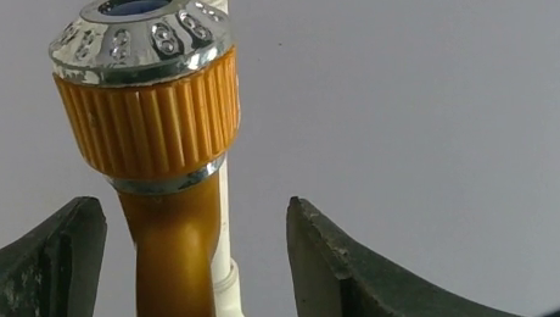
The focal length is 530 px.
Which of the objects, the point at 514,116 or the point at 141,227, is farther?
the point at 514,116

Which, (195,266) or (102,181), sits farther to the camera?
(102,181)

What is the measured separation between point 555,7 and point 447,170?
0.730 ft

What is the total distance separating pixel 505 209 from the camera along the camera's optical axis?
0.70 m

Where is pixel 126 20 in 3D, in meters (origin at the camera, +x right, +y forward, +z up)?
(-0.029, 0.096, 0.026)

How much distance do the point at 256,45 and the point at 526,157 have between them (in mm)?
360

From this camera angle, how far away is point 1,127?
0.59 meters

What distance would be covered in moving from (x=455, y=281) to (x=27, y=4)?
629mm

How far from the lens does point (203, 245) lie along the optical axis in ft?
0.39

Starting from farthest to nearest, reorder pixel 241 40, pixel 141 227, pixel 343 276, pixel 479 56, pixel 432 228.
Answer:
pixel 432 228, pixel 479 56, pixel 241 40, pixel 141 227, pixel 343 276

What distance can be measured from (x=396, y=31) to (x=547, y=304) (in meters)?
0.41

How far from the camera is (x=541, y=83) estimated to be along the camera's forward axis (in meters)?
0.67

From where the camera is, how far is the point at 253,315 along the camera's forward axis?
2.279ft

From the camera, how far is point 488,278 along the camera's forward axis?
2.371ft

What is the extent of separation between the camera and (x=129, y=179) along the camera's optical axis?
107mm

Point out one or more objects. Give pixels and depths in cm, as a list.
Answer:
- orange faucet (150, 116): 9.8 cm

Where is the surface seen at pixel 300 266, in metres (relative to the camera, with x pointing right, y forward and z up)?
(0.004, 0.128, -0.025)

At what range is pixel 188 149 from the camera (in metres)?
0.11
